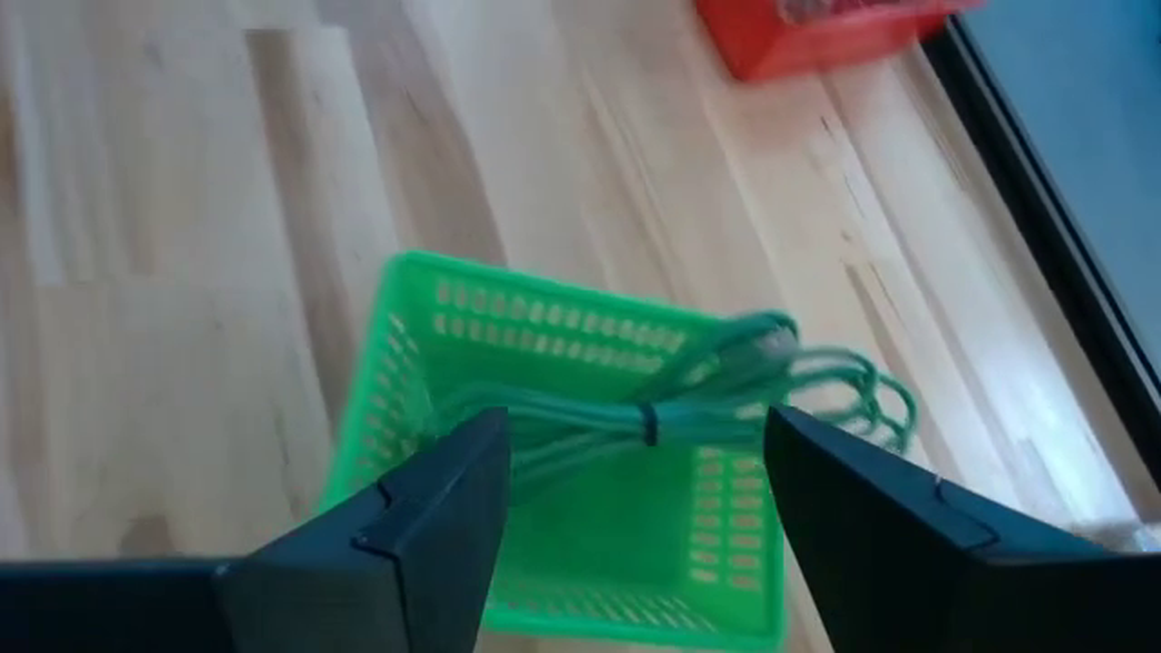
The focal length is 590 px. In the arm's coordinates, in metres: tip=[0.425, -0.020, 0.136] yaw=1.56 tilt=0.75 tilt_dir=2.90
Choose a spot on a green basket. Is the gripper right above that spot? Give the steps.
Green basket: at (543, 474)
Going straight down, the gripper lands at: (557, 486)
Gap right in the image ≈ -0.005 m
Gap up in the image ≈ 0.003 m
Image right, in the arm's axes = (cos(yaw), sin(yaw)) = (cos(1.56), sin(1.56)) = (0.011, 1.000)
Image up, in the arm's axes = (-sin(yaw), cos(yaw)) = (-1.000, 0.011)
Move = gap right × image right + gap up × image up = -0.005 × (0.011, 1.000) + 0.003 × (-1.000, 0.011) = (-0.003, -0.005) m
New position = tip + move = (0.425, -0.020) + (-0.003, -0.005) = (0.422, -0.025) m
Distance to move = √((-0.003)² + (-0.005)²) = 0.006 m
Lined up (within 0.02 m)? 0.006 < 0.02, so yes
